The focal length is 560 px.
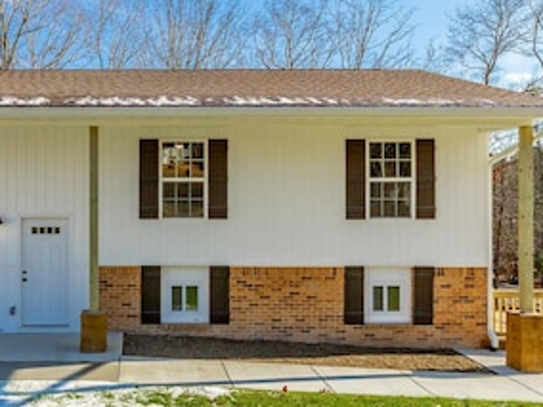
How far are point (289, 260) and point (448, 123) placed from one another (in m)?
3.35

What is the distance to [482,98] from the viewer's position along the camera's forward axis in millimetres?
9708

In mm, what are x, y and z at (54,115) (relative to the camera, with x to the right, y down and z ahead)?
(-3027, -1243, 7349)

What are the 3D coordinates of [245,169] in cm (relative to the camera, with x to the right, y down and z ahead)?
(-50, -58, 955)

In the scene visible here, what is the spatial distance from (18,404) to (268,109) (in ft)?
16.6

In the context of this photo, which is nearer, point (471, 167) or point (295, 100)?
point (295, 100)

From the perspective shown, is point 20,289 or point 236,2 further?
point 236,2

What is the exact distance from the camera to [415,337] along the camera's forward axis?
10.1 m

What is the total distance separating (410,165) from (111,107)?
17.1ft

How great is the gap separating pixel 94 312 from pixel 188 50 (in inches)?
659

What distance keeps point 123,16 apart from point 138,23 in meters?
0.73

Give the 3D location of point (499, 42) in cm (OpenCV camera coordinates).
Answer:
(904, -669, 2643)

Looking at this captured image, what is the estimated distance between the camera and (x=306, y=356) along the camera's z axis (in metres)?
8.81

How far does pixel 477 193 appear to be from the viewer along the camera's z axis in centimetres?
1043

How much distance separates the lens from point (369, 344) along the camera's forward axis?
9.89m

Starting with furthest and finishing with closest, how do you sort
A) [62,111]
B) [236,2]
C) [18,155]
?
[236,2]
[18,155]
[62,111]

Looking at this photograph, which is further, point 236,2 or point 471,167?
point 236,2

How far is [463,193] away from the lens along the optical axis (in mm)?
10372

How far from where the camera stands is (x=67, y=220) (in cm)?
888

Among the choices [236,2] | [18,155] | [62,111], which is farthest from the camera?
[236,2]

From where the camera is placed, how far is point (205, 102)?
8005 millimetres

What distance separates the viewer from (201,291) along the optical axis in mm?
9384

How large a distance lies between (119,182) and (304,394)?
4572mm
